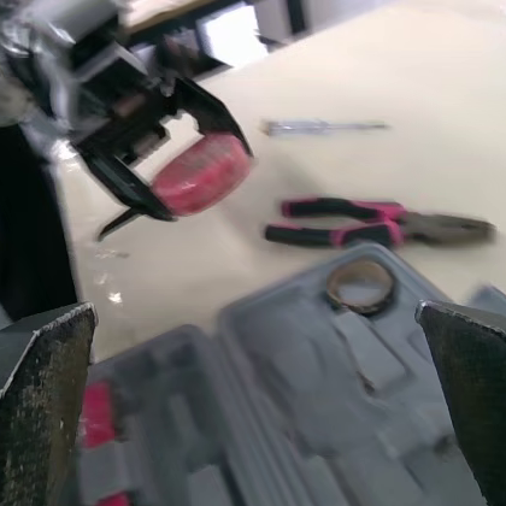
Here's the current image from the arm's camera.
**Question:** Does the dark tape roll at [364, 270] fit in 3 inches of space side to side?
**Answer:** yes

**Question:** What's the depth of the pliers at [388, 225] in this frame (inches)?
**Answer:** Approximately 12.5 inches.

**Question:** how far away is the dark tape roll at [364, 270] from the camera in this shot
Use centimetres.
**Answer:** About 29.6 centimetres from the camera.

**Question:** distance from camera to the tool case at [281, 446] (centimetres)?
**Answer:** It's about 22.1 centimetres away.

